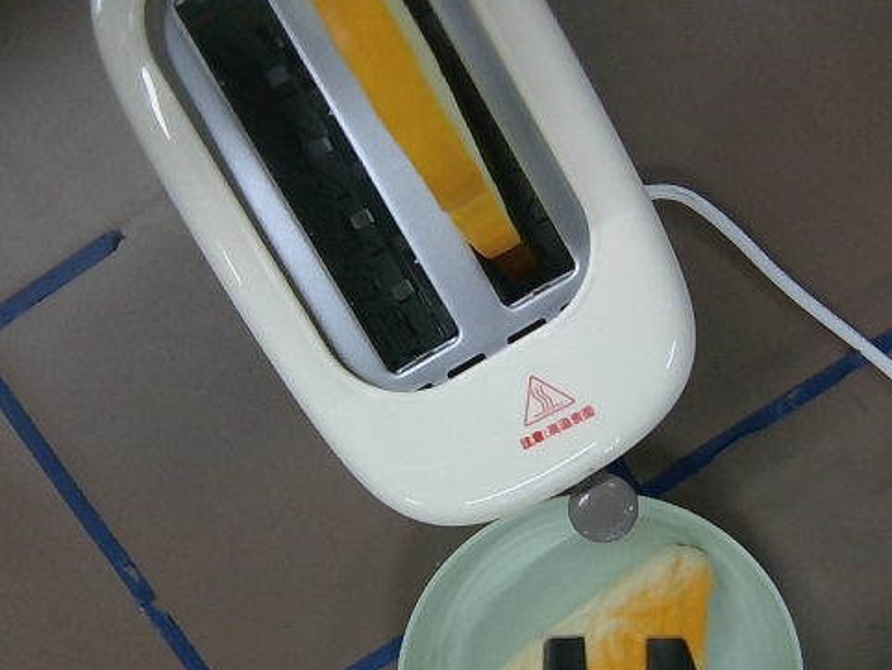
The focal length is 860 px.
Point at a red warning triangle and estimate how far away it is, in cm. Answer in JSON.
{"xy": [545, 398], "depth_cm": 26.8}
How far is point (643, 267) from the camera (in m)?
0.266
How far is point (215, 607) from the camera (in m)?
0.436
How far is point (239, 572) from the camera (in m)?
0.434
